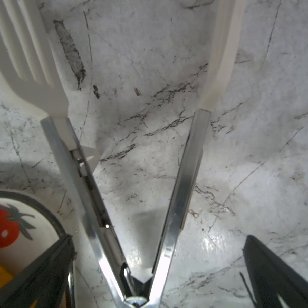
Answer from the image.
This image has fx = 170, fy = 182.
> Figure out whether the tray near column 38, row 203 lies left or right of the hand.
left
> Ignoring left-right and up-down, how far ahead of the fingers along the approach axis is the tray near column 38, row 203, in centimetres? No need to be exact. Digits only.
3
